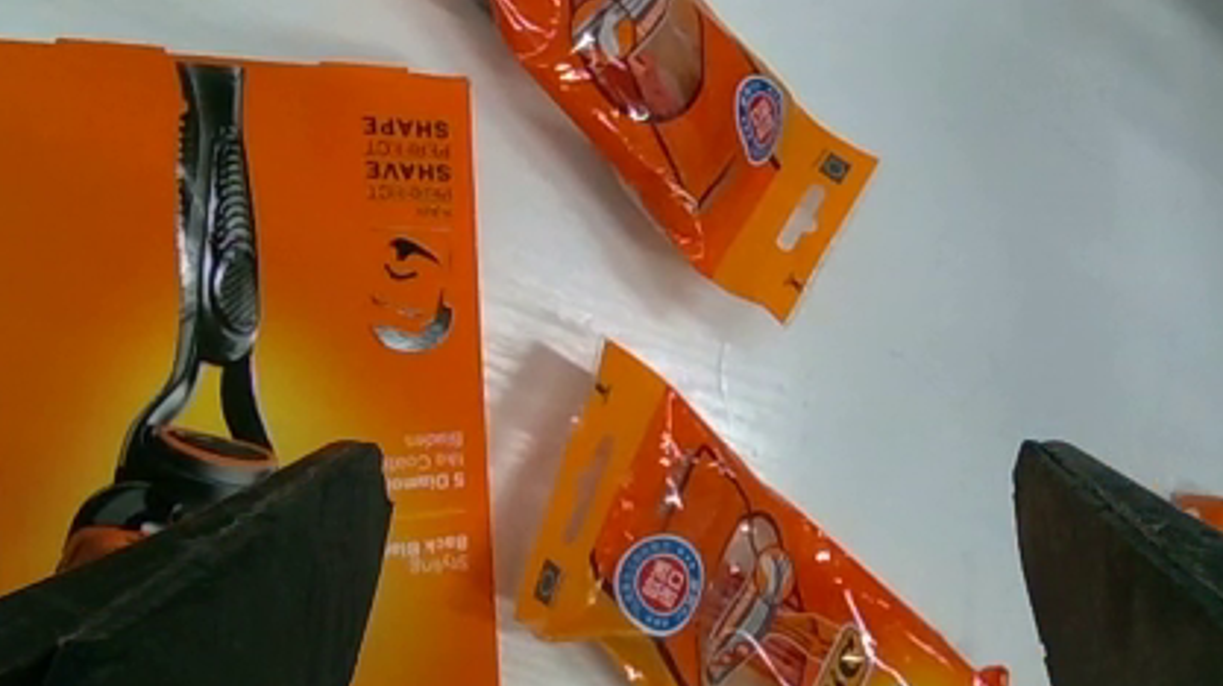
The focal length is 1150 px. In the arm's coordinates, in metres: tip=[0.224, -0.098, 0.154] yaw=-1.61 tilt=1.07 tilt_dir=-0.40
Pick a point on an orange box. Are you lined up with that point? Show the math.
Orange box: at (224, 250)
Where the gripper would land, going straight down: (415, 452)
Error right in the picture ≈ -0.041 m
Error up in the picture ≈ 0.042 m
Picture right, in the arm's axes = (cos(yaw), sin(yaw)) = (cos(-1.61), sin(-1.61)) = (-0.039, -0.999)
Picture up, in the arm's axes = (-sin(yaw), cos(yaw)) = (0.999, -0.039)
Move = error right × picture right + error up × picture up = -0.041 × (-0.039, -0.999) + 0.042 × (0.999, -0.039) = (0.044, 0.039) m
Goal = tip + move = (0.224, -0.098) + (0.044, 0.039) = (0.268, -0.059) m
Length of the move = √(0.044² + 0.039²) = 0.059 m
Lined up (within 0.02 m)? 0.059 ≥ 0.02, so no
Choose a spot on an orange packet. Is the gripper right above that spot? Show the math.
Orange packet: at (746, 625)
Where the gripper would land, going straight down: (415, 452)
Error right in the picture ≈ 0.094 m
Error up in the picture ≈ -0.049 m
Picture right, in the arm's axes = (cos(yaw), sin(yaw)) = (cos(-1.61), sin(-1.61)) = (-0.039, -0.999)
Picture up, in the arm's axes = (-sin(yaw), cos(yaw)) = (0.999, -0.039)
Move = error right × picture right + error up × picture up = 0.094 × (-0.039, -0.999) + (-0.049) × (0.999, -0.039) = (-0.053, -0.092) m
Goal = tip + move = (0.224, -0.098) + (-0.053, -0.092) = (0.171, -0.190) m
Length of the move = √((-0.053)² + (-0.092)²) = 0.106 m
Lined up (within 0.02 m)? 0.106 ≥ 0.02, so no
